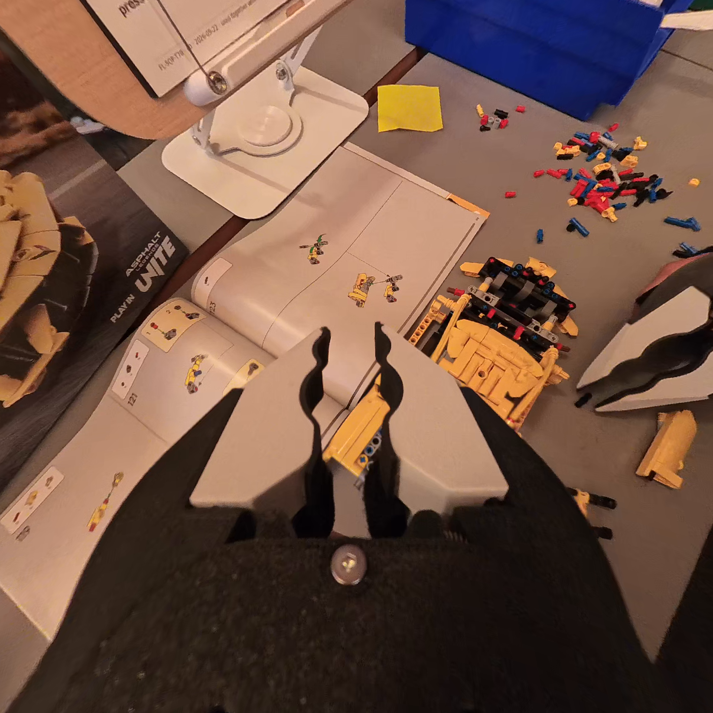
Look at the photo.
Input: Estimate the extra distance from the camera to the blue bin at x=540, y=50 compared with the open instruction booklet at x=270, y=270.
Output: 0.044 metres
Input: Tell me how far into the scene the yellow note at x=409, y=108 sits, measured from the camera.
Output: 0.370 metres
Input: distance camera the white stand at x=266, y=154
Output: 0.349 metres
